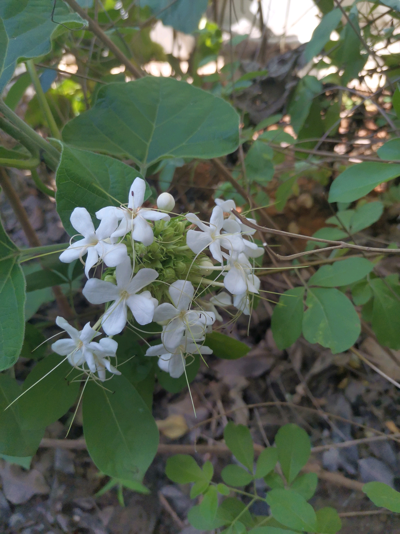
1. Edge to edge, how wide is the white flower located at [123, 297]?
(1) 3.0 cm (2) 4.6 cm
(1) 3.0 cm
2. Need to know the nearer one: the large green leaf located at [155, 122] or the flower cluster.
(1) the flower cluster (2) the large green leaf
(1) the flower cluster
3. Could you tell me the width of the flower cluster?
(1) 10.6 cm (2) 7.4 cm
(1) 10.6 cm
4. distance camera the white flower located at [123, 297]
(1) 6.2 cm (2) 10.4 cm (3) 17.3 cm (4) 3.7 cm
(3) 17.3 cm
